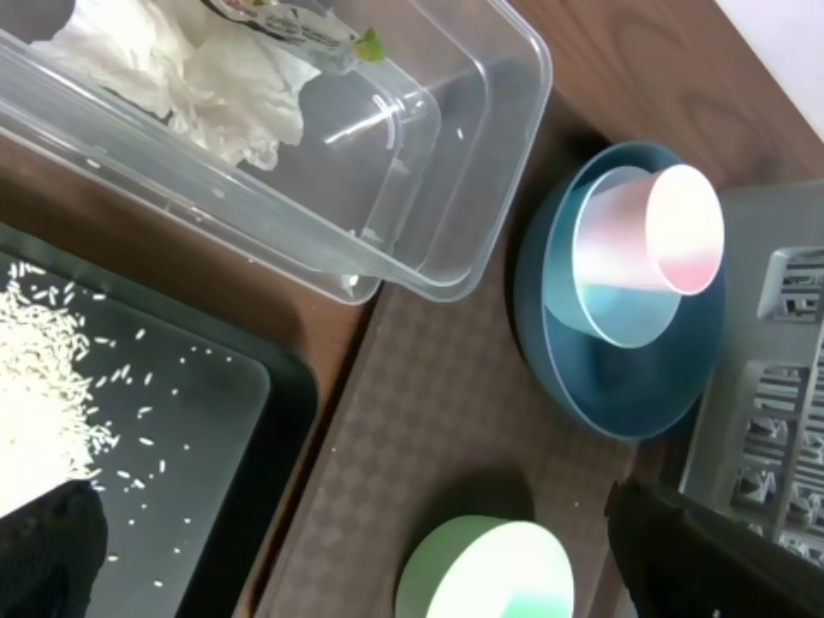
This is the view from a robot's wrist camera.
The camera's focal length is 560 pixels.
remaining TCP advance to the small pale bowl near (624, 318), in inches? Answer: around 10.2 inches
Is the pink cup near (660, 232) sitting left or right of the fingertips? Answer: right
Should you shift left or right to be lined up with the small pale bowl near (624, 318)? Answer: right
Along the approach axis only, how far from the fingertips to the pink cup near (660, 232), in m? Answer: around 0.238 meters
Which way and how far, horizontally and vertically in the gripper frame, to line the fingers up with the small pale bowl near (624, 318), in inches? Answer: right 7.1 inches, down 3.7 inches
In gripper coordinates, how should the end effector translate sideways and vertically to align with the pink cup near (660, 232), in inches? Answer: right 7.0 inches, down 1.1 inches
